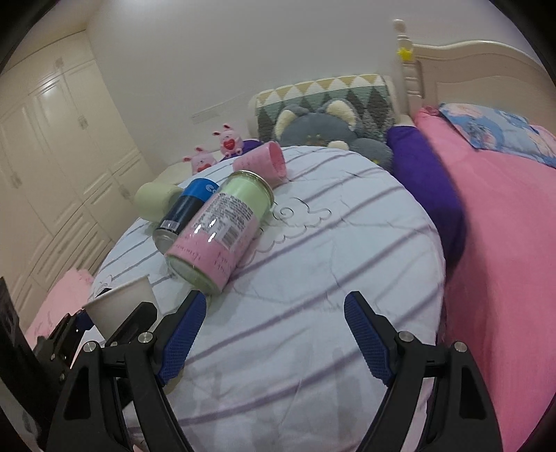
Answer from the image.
please estimate depth for the grey plush at (330, 134)
A) 528 mm
B) 1056 mm
C) 747 mm
Answer: C
Which is closest to the camera between the point at (356, 186) and the point at (382, 354)?
A) the point at (382, 354)
B) the point at (356, 186)
Answer: A
Does the camera see the point at (378, 201) from a shorter distance than the point at (297, 129)?
A) No
B) Yes
Answer: B
How much distance separates the camera from the point at (397, 151)?
A) 588 mm
B) 304 mm
Answer: A
The point at (382, 354) to the point at (297, 129), how far?
A) 1744 mm
B) 885 mm
Answer: B
What's the camera's distance to the point at (137, 237)?
A) 361 mm
B) 207 mm
Answer: A
Please verify whether the lens is less than 200 mm from the point at (306, 190).
A) Yes
B) No
Answer: B
